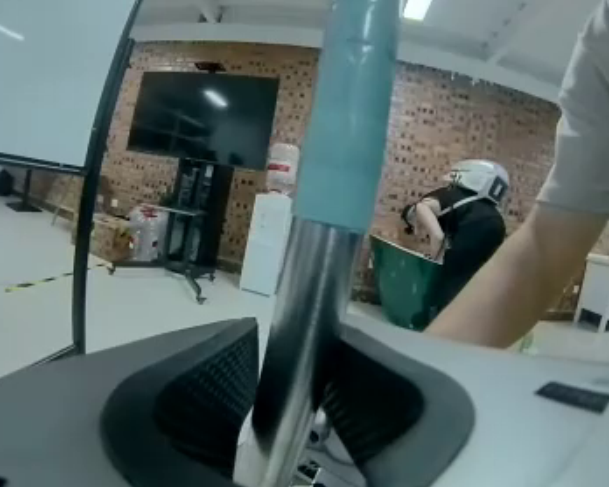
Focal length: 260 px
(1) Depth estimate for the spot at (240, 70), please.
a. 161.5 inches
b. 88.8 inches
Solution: b
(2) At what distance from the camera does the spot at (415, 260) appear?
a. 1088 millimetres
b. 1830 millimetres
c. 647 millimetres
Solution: b
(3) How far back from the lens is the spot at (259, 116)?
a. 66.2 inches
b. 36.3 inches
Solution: a
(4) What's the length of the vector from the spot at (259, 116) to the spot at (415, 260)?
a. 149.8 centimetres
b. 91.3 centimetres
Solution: a
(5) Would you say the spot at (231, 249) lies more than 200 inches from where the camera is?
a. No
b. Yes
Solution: a
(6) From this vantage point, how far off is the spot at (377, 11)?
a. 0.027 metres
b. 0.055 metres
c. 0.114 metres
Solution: b
